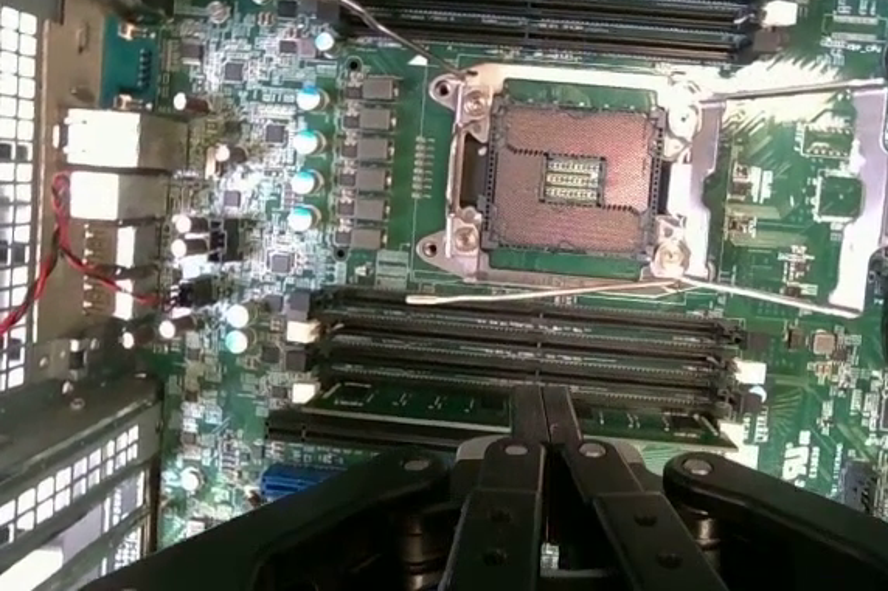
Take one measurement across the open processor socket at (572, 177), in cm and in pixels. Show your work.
Real size ≈ 8.5 cm
Endpoints: (449, 168), (702, 188)
Size in pixels = √((702 - 449)² + (188 - 168)²) = 254 px
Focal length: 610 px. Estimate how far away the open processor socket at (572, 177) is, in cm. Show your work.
Depth = focal length · real size / size in pixels = 610 · 8.5 / 254 = 20.4 cm
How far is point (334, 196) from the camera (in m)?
0.22
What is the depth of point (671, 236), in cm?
20.8
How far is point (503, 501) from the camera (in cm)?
8.8
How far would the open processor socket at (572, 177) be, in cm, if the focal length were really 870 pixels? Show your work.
Depth = focal length · real size / size in pixels = 870 · 8.5 / 254 = 29.1 cm
